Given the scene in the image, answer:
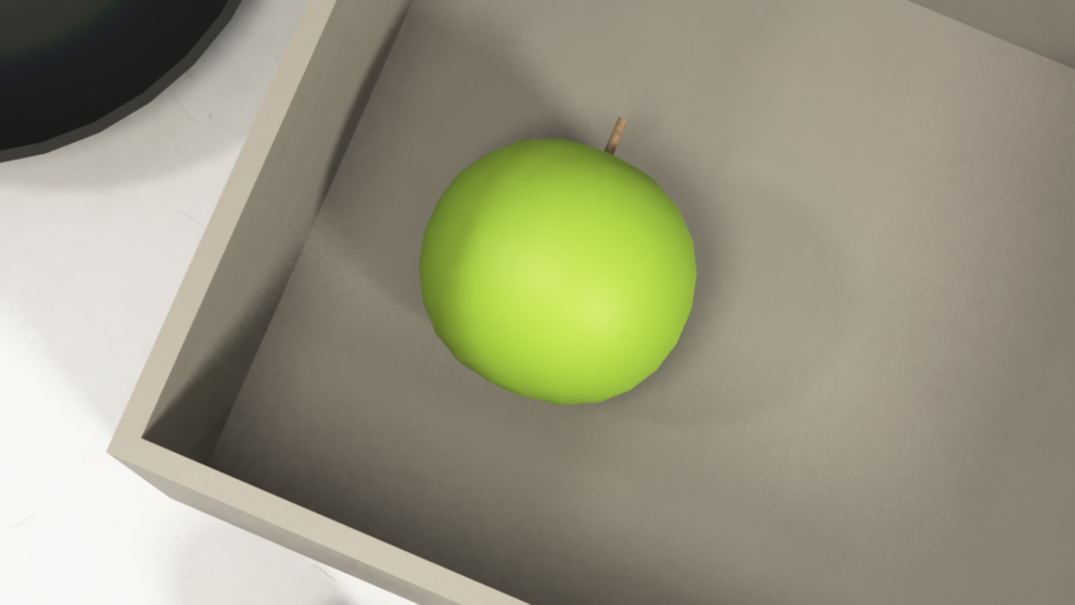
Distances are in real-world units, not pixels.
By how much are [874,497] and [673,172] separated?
98 mm

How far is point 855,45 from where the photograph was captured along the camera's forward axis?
2.588 ft

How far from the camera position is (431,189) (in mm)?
783

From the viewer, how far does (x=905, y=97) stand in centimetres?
78.7

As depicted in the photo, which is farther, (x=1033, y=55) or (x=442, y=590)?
(x=1033, y=55)

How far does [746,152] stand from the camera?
785 mm

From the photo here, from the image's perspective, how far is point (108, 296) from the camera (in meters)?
0.781

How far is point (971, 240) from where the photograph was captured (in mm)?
781

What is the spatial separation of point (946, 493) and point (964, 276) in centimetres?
5.6

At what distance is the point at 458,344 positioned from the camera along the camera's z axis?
73.2cm

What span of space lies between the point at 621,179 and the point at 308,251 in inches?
3.85

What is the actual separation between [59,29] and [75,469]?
11.4 cm

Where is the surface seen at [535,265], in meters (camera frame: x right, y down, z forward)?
(0.000, -0.009, 0.712)

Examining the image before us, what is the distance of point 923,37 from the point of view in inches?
31.07

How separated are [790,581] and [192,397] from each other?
166mm

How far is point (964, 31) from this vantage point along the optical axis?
79.0cm

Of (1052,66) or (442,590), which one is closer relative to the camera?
(442,590)

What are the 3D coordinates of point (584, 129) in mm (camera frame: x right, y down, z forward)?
(12, -45, 785)

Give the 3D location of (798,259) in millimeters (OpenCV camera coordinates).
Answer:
(67, -11, 780)

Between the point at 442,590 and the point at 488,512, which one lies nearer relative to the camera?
the point at 442,590
